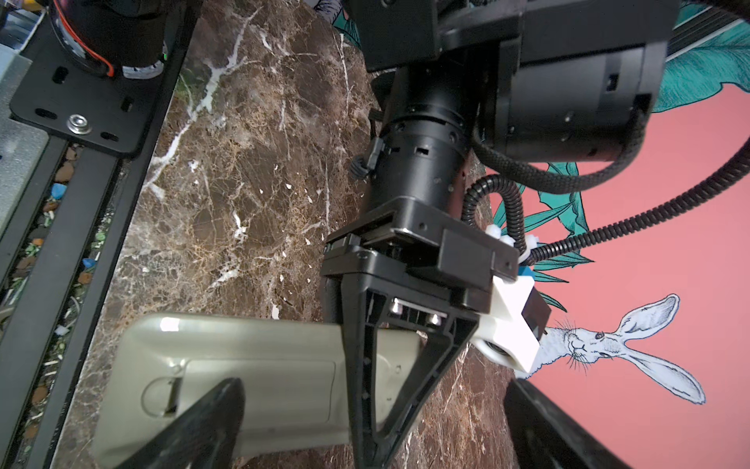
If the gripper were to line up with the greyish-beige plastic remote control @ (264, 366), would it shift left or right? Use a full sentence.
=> The greyish-beige plastic remote control @ (264, 366) lies to the gripper's left.
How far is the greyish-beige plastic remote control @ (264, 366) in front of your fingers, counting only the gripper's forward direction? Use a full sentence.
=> The forward offset of the greyish-beige plastic remote control @ (264, 366) from the gripper's fingertips along the gripper's axis is 10 millimeters.
